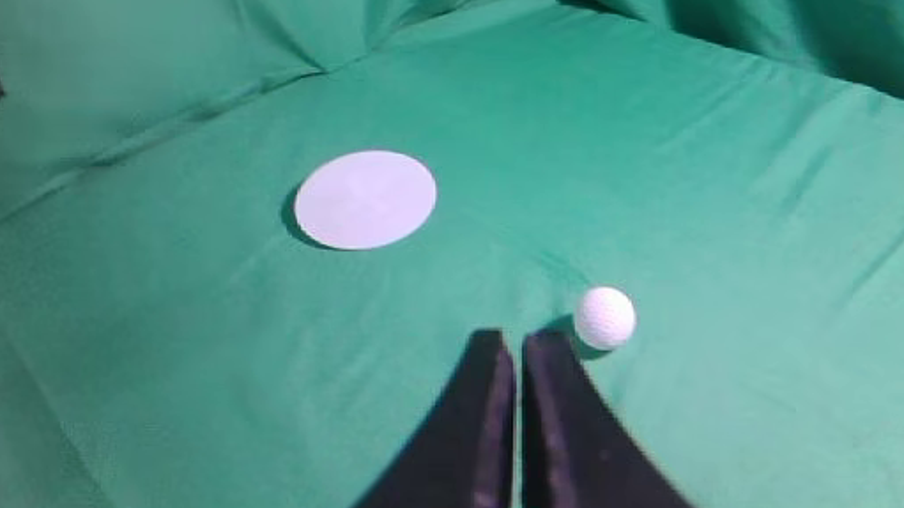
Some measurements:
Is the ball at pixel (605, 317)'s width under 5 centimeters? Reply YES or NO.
YES
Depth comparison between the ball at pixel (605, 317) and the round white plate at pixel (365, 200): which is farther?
The round white plate
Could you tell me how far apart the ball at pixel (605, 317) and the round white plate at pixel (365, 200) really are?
27.9 centimeters
